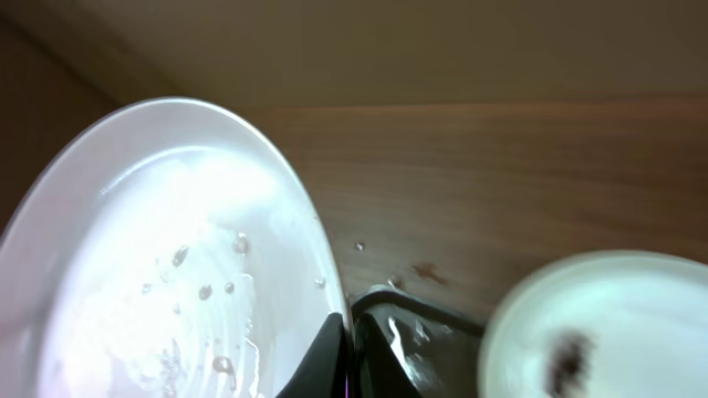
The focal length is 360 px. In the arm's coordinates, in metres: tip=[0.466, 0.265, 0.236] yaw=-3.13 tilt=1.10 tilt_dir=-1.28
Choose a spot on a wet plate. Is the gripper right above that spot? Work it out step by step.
Wet plate: pixel (599, 330)
Where the gripper would land: below the image
Offset right in the image ≈ 0.074 m
Offset up in the image ≈ 0.039 m
Image right, in the arm's axes = (cos(yaw), sin(yaw)) = (cos(-3.13), sin(-3.13)) = (-1.000, -0.012)
Image up, in the arm's axes = (-sin(yaw), cos(yaw)) = (0.012, -1.000)
Move = offset right × image right + offset up × image up = 0.074 × (-1.000, -0.012) + 0.039 × (0.012, -1.000) = (-0.074, -0.040) m
New position = tip + move = (0.466, 0.265) + (-0.074, -0.040) = (0.392, 0.225) m
Length of the move = √((-0.074)² + (-0.040)²) = 0.084 m
Lined up (within 0.02 m)? 0.084 ≥ 0.02, so no
